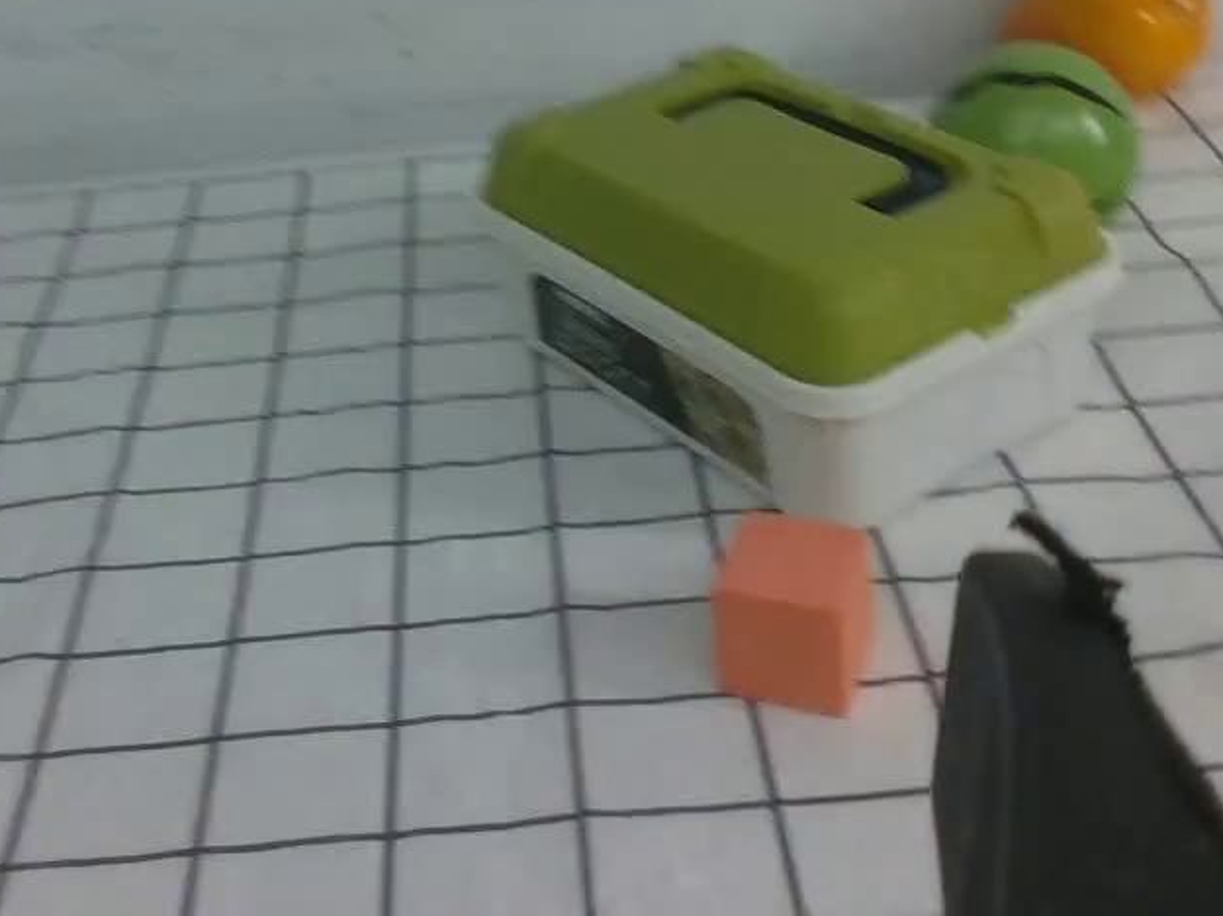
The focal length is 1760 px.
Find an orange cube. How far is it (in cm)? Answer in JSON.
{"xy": [797, 566], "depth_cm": 40.2}
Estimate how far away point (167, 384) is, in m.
0.557
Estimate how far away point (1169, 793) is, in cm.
8.8
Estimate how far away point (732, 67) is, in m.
0.559
